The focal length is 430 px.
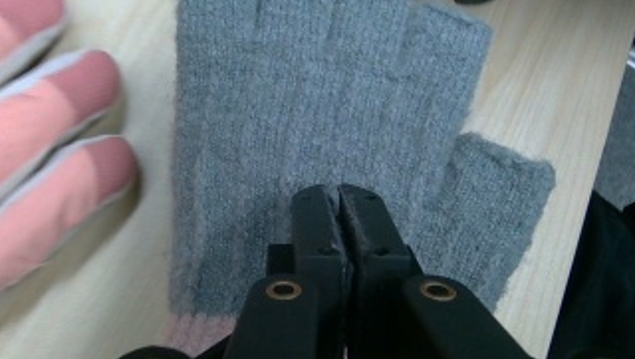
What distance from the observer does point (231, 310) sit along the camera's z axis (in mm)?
134

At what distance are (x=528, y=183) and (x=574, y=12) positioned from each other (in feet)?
0.589

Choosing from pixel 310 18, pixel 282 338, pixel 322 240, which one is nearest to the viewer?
pixel 282 338

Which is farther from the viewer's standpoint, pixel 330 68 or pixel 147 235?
pixel 147 235

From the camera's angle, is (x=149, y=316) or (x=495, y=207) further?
(x=149, y=316)

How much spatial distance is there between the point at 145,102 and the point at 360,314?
0.135 meters

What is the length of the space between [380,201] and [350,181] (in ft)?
0.074

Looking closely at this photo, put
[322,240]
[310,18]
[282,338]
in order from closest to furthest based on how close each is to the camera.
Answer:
[282,338] < [322,240] < [310,18]

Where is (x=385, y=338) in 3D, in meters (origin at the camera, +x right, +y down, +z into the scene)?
(0.013, 0.030, 0.080)

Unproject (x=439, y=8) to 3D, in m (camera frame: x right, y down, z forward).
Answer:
(0.032, -0.045, 0.116)

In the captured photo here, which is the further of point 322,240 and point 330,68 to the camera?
point 330,68

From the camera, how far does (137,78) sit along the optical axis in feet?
0.579

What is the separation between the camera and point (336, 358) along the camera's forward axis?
81 mm

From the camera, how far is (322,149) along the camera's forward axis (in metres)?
0.120

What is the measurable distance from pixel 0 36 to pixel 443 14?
5.38 inches

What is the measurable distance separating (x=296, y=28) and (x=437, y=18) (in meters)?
0.037

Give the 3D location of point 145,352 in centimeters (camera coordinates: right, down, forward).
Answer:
(-2.4, 2.4, 5.9)

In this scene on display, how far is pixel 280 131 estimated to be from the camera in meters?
0.118

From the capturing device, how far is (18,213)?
12.8 centimetres

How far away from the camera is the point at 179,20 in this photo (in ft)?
0.366

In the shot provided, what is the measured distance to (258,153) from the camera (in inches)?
4.67

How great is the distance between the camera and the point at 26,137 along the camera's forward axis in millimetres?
133

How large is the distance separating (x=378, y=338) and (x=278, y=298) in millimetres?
23
